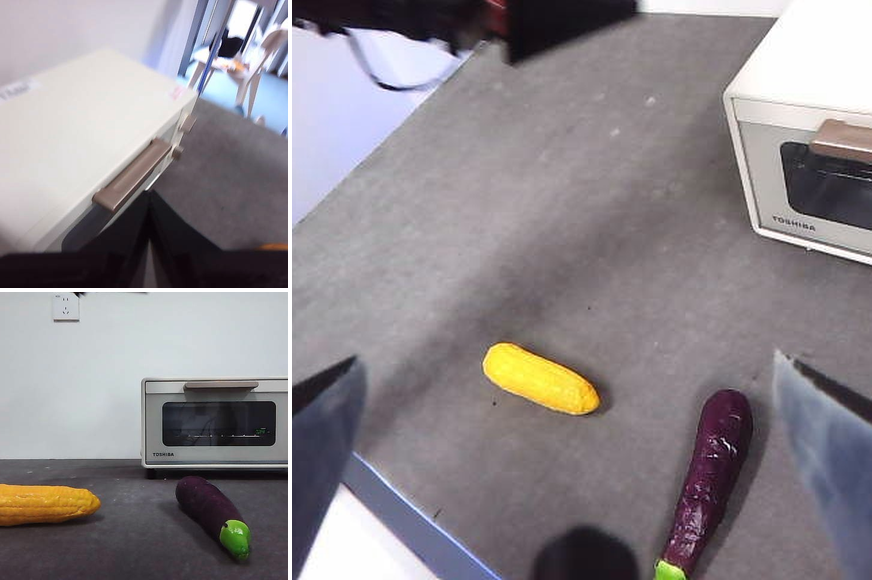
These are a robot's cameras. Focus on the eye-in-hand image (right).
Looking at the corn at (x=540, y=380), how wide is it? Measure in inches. about 1.6 in
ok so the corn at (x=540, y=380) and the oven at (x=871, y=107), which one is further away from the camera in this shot the corn
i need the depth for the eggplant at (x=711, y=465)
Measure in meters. about 0.468 m
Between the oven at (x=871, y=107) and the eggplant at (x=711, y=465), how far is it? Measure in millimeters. about 284 mm
